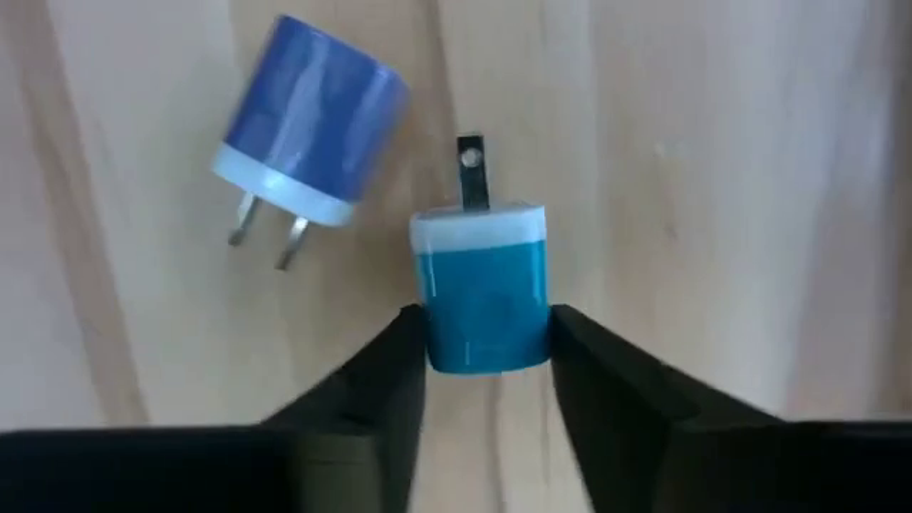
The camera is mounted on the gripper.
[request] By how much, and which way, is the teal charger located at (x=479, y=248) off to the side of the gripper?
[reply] left: 5 millimeters
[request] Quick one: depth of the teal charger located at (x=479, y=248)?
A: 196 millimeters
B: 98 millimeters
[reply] B
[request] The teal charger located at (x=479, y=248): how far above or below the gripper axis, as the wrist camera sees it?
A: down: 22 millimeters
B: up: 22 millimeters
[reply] B
